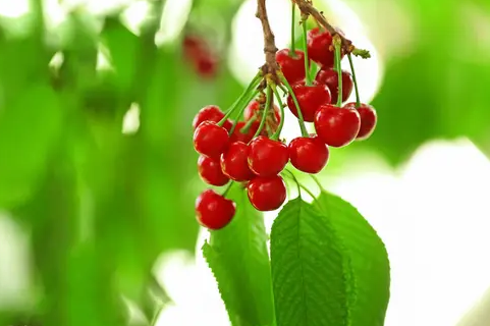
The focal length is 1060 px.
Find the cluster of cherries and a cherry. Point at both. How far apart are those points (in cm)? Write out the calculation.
Cluster of cherries: pixel (270, 151), depth ≈ 46.9 cm
Cherry: pixel (309, 100), depth ≈ 49.1 cm
Difference in the image plane ≈ 3.1 cm
Depth difference = 49.1 - 46.9 = 2.2 cm
Straight-line distance = √(difference in the image plane² + depth difference²) = √(3.1² + 2.2²) = 3.8 cm
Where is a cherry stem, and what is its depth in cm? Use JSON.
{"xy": [338, 68], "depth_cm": 48.7}
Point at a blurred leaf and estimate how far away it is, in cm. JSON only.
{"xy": [12, 149], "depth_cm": 68.6}
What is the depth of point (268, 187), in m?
0.48
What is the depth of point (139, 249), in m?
0.83
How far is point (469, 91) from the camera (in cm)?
97.7
